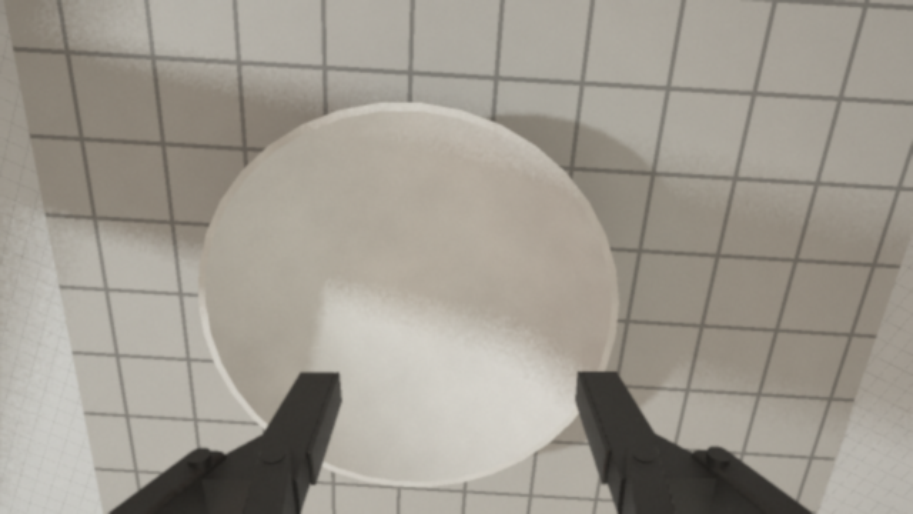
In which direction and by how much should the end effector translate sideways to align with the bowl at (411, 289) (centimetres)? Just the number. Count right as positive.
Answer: -2.3
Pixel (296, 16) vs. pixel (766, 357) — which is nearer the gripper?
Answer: pixel (296, 16)
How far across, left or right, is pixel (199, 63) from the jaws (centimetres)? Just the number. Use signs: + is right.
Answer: -11.3
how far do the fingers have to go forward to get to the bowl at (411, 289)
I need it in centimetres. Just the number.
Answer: 12.7
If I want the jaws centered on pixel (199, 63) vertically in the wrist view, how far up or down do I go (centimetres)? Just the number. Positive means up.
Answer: +7.4
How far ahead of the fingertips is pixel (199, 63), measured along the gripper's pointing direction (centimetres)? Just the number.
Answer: 13.6
